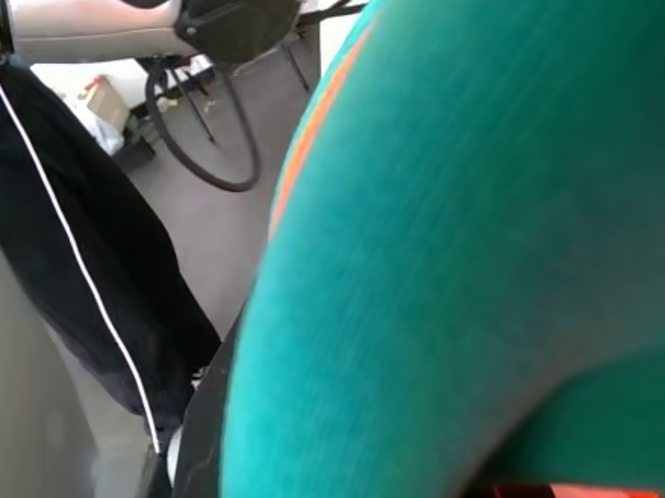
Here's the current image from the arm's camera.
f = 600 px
Let me check the distance from the spot at (284,3) to the spot at (350,477). Report lengths in centimetres.
Answer:
30.2 cm
Need depth of the spot at (284,3) from the camera. Report lengths in centimetres.
Answer:
31.4 cm
Depth estimate for the spot at (512,456), please. Report lengths in centimetres.
Answer:
6.4 cm
What's the depth to the spot at (350,477), in centimetres?
Answer:
5.5 cm
distance from the spot at (536,261) to the spot at (647,406), in centimetres?
Answer:
2.0 cm
How far away from the viewer does the spot at (97,31) sit, in centimetres?
Answer:
30.0 cm
Tell me the distance between the camera and the spot at (647,406). Report lengths in centimetres.
Answer:
6.1 cm
